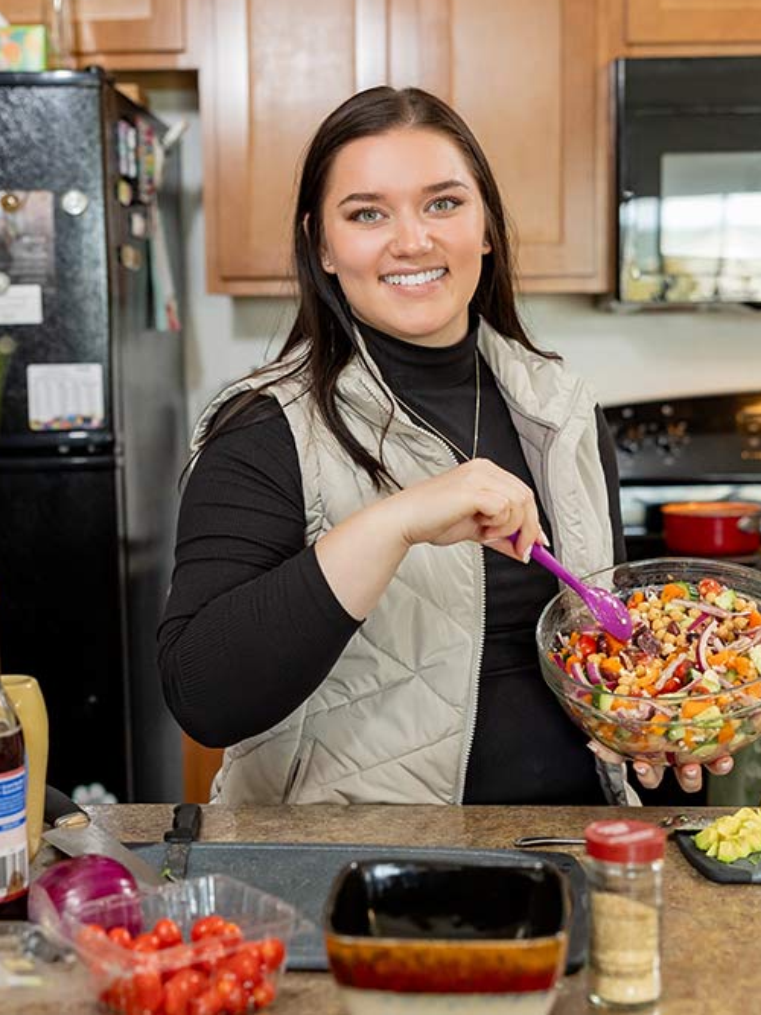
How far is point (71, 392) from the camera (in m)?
2.549
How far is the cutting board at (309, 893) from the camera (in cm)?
128.6
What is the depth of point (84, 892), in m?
1.090
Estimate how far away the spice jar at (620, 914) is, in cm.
100.9
